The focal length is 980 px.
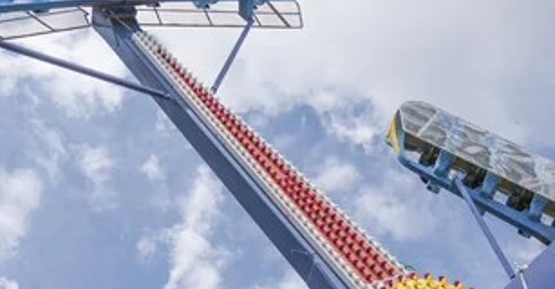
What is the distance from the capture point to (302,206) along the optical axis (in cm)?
2195

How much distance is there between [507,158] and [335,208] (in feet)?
38.7

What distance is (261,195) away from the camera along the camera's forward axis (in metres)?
22.5

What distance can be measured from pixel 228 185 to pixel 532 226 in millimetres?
11418

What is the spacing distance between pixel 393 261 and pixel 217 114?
681cm

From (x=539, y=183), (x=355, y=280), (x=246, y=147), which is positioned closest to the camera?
(x=355, y=280)

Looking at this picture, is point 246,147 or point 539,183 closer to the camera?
point 246,147

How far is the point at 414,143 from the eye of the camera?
32051 millimetres

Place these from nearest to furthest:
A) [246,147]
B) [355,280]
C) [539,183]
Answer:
[355,280] → [246,147] → [539,183]

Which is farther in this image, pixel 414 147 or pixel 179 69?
pixel 414 147

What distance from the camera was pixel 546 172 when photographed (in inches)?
1247

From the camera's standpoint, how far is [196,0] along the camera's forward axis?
1230 inches

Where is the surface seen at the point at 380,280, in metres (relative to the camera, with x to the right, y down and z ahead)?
(2.04, 2.71, 19.73)

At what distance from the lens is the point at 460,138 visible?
32265 mm

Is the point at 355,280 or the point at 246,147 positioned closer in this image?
the point at 355,280

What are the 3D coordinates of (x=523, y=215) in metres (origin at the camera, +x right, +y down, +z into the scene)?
(7.56, 2.21, 31.08)

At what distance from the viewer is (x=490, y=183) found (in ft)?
102

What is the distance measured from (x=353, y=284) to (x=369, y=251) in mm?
1039

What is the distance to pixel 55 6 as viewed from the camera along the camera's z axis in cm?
2702

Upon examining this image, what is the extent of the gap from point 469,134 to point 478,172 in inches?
64.3

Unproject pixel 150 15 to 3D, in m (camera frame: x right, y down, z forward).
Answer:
(-3.87, -3.96, 30.03)

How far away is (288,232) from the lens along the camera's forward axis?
21.6 m

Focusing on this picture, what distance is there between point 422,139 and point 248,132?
9122mm
